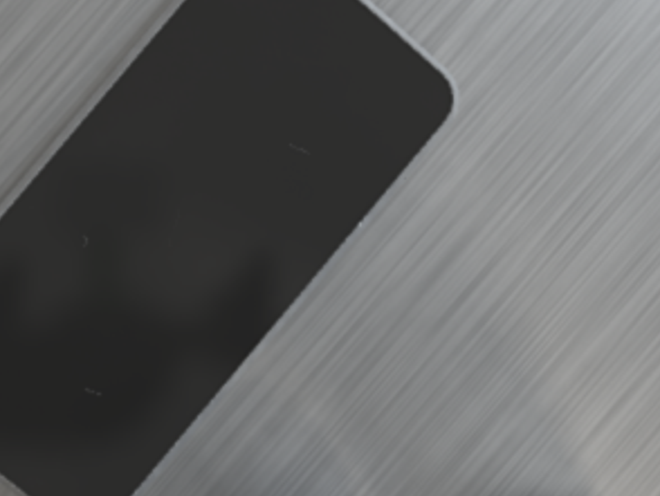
Work out how far the phone near (169, 230) is from the camera's viewpoint. I need it in centimetres. Reply in plain English.
Answer: The phone near (169, 230) has a depth from the camera of 27.9 cm.
Tell me how far into the scene the surface at (191, 344) sits, measured from the camera. I need it in centimetres. Reply in plain English.
Answer: Along the camera's viewing axis, the surface at (191, 344) is 28.2 cm out.
What's the depth to the surface at (369, 315) in centimetres? Reply in plain English.
Answer: From the lens, the surface at (369, 315) is about 29.8 cm away.
Has the surface at (198, 436) got more than 20 cm of space between it and the camera? Return a boolean.
Answer: True
